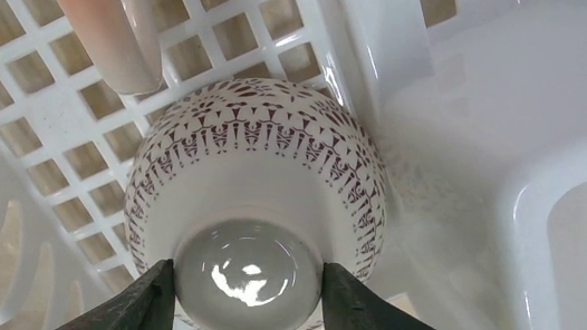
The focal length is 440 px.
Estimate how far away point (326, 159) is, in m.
0.146
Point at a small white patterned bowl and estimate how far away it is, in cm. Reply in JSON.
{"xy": [267, 151], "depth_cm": 14.3}
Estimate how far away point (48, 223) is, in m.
0.200
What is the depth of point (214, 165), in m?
0.143
